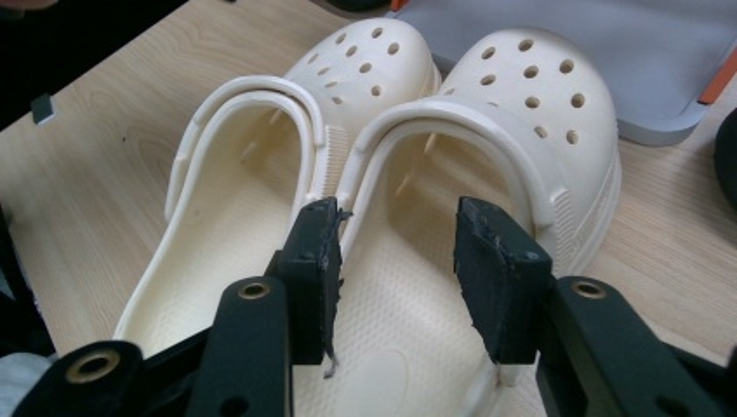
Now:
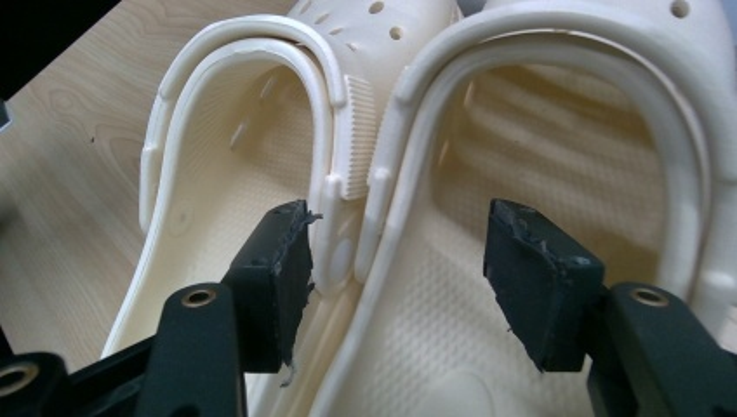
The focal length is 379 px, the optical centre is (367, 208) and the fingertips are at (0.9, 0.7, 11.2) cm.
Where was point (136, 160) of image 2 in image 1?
[163, 163]
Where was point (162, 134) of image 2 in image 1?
[191, 148]
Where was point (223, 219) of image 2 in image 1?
[227, 217]
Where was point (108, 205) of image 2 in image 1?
[132, 196]
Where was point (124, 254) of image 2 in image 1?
[141, 237]
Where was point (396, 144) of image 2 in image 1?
[354, 178]
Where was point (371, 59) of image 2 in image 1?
[351, 111]
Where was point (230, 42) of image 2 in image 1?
[249, 91]
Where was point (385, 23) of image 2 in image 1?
[369, 81]
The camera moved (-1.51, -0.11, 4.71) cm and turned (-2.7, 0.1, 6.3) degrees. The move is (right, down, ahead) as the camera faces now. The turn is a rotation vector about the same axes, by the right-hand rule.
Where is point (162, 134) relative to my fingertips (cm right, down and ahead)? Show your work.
Match in image 1: (191, 148)
Lens distortion: small
Without the rotation = (191, 148) rotated by (2.7, -0.1, -6.3) degrees = (182, 149)
Parallax in x = 182 - 162 = 20 px
Pixels from centre = 182 - 367 = -185 px
Depth = (focal length * move right - pixels from centre * move ahead) / parallax = (379 * (-1.51) - (-185) * 4.71) / 20 = (-572.29 - (-871.35)) / 20 = 299.06 / 20 = 15.0 cm
Right of the camera = (x - centre x) * depth / focal length = (162 - 367) * 15.0 / 379 = -8.1 cm
Down from the camera = (y - centre y) * depth / focal length = (134 - 208) * 15.0 / 379 = -2.9 cm
From the fingertips = (right, down, depth) - fingertips = (-8.1, -2.9, 15.0) - (0.9, 0.7, 11.2) = (-9.0, -3.6, 3.8) cm
Would closing now pinch that exact spot? no
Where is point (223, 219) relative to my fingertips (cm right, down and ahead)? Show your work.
Match in image 1: (227, 217)
Lens distortion: small
Without the rotation = (227, 217) rotated by (2.7, -0.1, -6.3) degrees = (227, 215)
Parallax in x = 227 - 223 = 4 px, too small to triangulate
Estimated depth ~ 21.3 cm
Right of the camera = (x - centre x) * depth / focal length = (223 - 367) * 21.3 / 379 = -8.1 cm
Down from the camera = (y - centre y) * depth / focal length = (219 - 208) * 21.3 / 379 = 0.6 cm
From the fingertips = (right, down, depth) - fingertips = (-8.1, 0.6, 21.3) - (0.9, 0.7, 11.2) = (-9.0, -0.1, 10.1) cm
Would closing now pinch that exact spot? no
